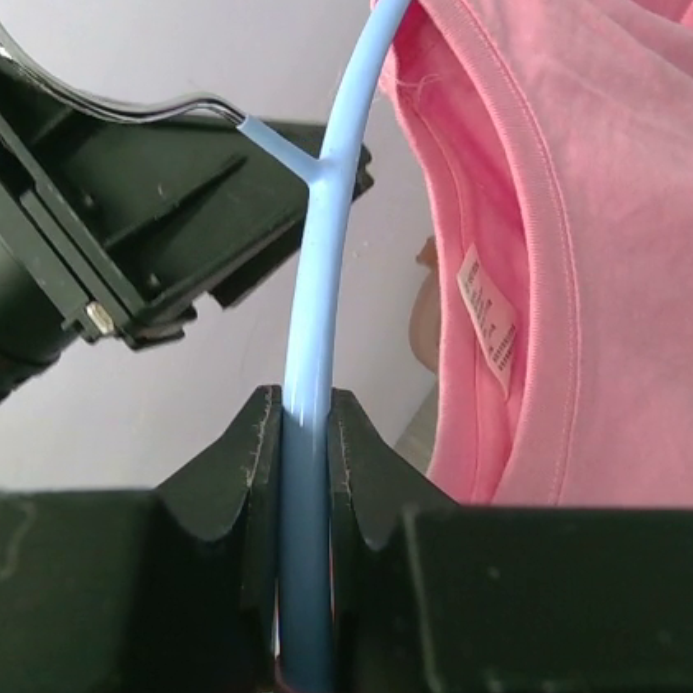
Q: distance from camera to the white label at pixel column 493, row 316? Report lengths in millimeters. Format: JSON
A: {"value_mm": 195}
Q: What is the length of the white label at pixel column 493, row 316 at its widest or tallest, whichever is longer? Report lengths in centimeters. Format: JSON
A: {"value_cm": 3.7}
